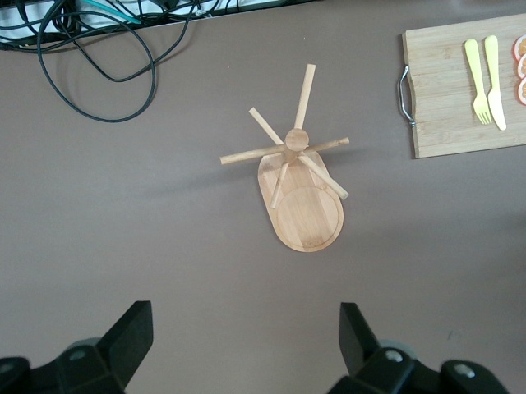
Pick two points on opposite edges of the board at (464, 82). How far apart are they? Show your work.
Actual size: about 23.7 cm
Opposite edges: (457, 24), (474, 151)
Size in the image = sqrt((474 - 457)^2 + (151 - 24)^2) = 128 px
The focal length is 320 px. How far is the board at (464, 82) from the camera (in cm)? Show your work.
Distance from the camera = focal length * actual size / size in the image = 320 * 23.7 / 128 = 59.2 cm
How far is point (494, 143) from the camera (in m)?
0.59
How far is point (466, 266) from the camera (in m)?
0.62
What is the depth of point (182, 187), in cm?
62.6
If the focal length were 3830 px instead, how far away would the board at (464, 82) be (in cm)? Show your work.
Distance from the camera = focal length * actual size / size in the image = 3830 * 23.7 / 128 = 709.1 cm
